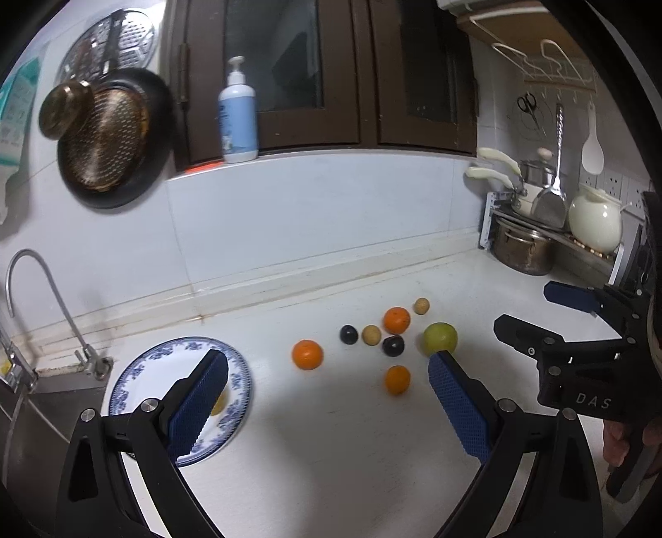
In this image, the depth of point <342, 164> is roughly 41.6 cm.
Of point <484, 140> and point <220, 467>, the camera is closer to point <220, 467>.
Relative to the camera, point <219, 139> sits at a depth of 37.2 cm.
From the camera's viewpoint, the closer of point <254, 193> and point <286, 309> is point <254, 193>.
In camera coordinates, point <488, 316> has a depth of 38.6 cm.
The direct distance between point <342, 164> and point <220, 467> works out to 47.7 cm.
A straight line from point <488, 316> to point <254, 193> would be 45.4 cm long.
